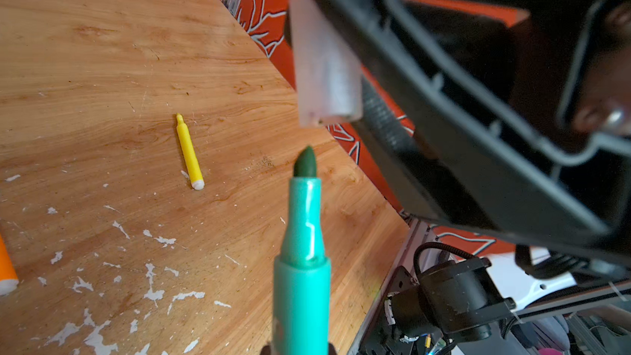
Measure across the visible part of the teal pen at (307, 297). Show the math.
Actual size ≈ 1.4 cm
Endpoints: (273, 296), (329, 298)
Size in pixels = sqrt((329 - 273)^2 + (298 - 296)^2) = 56 px
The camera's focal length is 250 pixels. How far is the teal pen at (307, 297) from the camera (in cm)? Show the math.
Depth = focal length * actual size / size in pixels = 250 * 1.4 / 56 = 6.2 cm
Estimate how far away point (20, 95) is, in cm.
27.2
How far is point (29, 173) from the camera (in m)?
0.241
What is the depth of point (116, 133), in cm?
30.9
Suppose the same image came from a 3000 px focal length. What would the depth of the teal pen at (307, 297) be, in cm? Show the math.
Depth = focal length * actual size / size in pixels = 3000 * 1.4 / 56 = 75.0 cm
